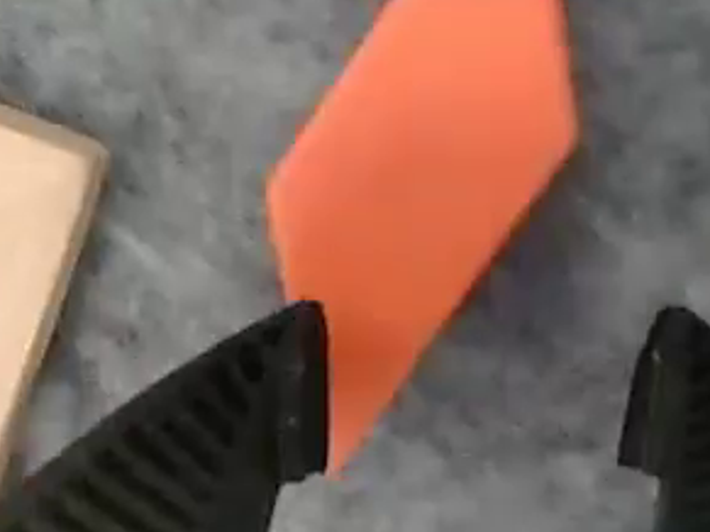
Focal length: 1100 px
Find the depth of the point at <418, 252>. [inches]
4.8 in.
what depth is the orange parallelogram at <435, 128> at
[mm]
119 mm.
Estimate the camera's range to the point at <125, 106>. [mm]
127 mm.
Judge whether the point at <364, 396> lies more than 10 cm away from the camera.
Yes.
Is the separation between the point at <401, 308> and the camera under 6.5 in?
Yes.
